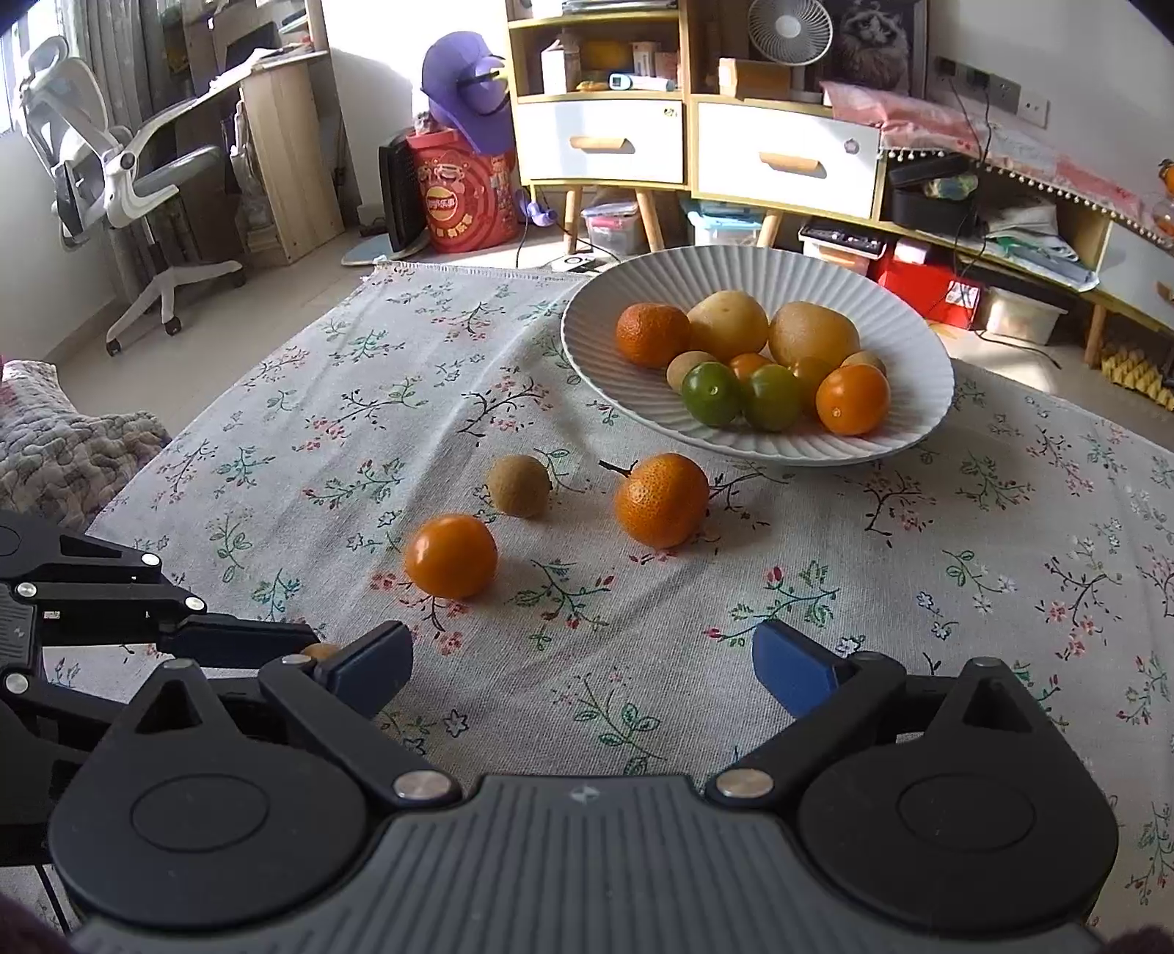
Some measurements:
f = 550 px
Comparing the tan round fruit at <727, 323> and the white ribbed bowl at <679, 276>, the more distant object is the white ribbed bowl.
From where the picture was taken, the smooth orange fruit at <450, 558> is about 19.4 cm away.
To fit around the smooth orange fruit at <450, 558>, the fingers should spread 3.5 cm.
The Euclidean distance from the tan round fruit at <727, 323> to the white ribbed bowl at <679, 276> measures 8.6 cm.
